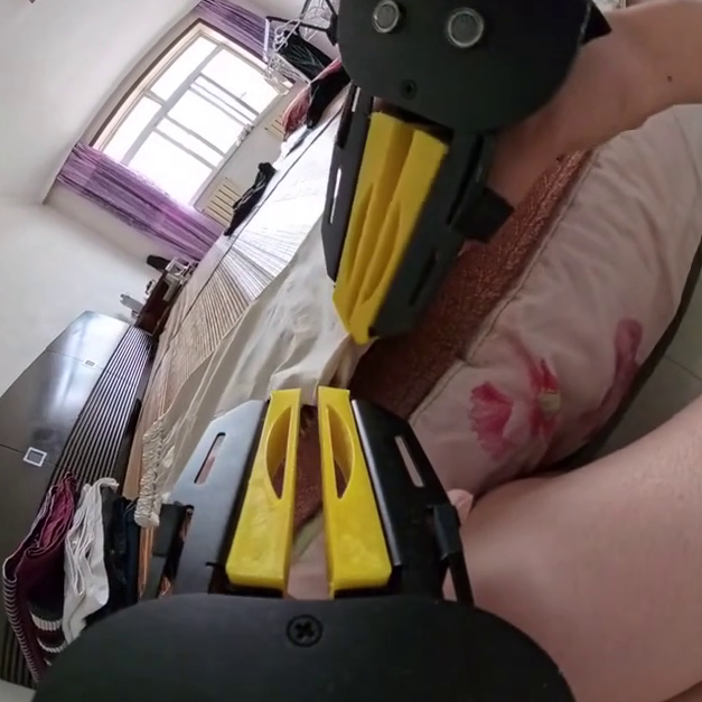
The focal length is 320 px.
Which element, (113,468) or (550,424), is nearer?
(550,424)

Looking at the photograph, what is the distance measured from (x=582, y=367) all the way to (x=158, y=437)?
3.779 feet

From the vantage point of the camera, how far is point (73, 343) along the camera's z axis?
8.882 feet

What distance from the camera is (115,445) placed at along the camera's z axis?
2.104 meters

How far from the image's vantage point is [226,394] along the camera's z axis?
2.652 feet

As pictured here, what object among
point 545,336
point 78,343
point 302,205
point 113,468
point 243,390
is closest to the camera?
point 545,336

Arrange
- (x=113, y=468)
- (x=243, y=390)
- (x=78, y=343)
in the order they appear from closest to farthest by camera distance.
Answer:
1. (x=243, y=390)
2. (x=113, y=468)
3. (x=78, y=343)

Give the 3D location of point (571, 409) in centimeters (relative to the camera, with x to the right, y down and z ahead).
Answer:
(32.3, 7.3, 40.0)

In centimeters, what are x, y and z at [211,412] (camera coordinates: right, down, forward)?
(-37.9, 16.2, 79.4)

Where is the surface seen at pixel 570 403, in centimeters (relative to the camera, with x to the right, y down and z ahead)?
(31.6, 6.4, 39.5)

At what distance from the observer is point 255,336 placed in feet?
2.951

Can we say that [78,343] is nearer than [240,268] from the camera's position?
No

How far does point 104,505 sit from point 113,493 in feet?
0.323

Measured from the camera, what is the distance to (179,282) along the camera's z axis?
13.167ft

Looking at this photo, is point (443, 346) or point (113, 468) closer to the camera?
point (443, 346)

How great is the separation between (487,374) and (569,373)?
11.9cm

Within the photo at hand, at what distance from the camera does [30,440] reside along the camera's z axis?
59.77 inches

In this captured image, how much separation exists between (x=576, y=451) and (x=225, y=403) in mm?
793

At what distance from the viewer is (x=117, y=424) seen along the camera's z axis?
2.278 meters

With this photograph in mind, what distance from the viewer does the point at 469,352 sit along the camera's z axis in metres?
0.414

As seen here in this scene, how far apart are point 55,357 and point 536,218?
384.0 cm

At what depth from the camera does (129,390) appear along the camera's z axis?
271.9 cm

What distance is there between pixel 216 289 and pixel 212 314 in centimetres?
30.9
